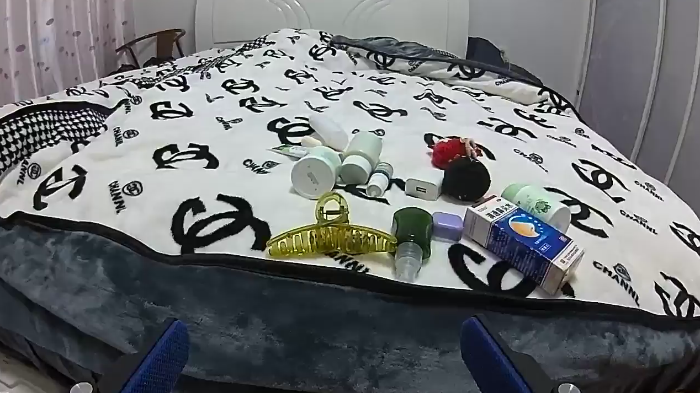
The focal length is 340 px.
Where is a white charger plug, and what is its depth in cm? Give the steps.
Position in the image: (422, 188)
Opposite edges: (404, 186), (440, 193)
Size in the image = √((440 − 404)² + (193 − 186)²) = 37 px
Real size ≈ 4.3 cm
Depth = focal length × real size ÷ size in the image = 340 × 4.3 ÷ 37 = 39.5 cm
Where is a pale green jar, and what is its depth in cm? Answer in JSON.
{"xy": [536, 202], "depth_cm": 30.3}
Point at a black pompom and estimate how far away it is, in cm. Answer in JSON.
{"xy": [466, 181], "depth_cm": 36.4}
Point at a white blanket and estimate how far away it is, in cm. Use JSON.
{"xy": [225, 145], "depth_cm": 49.6}
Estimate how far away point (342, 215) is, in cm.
29.7
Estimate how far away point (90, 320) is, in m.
0.241
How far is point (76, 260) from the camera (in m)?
0.260
